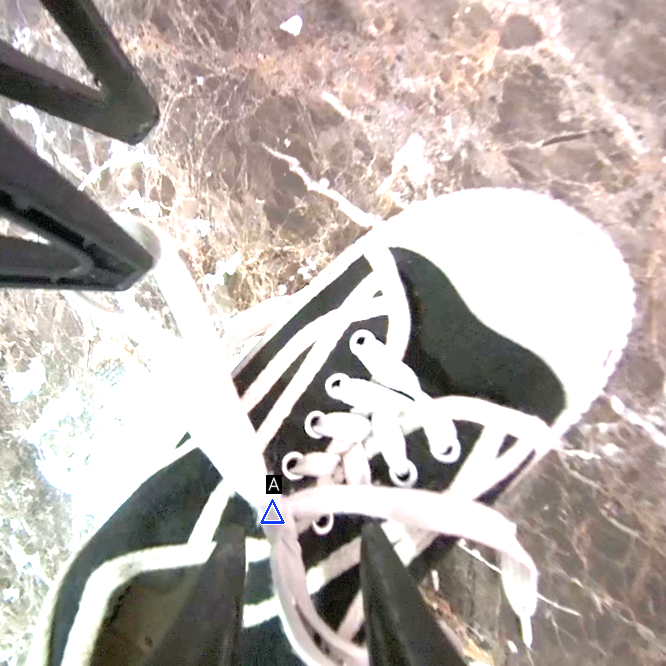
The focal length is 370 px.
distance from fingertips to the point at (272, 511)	1.1 cm.
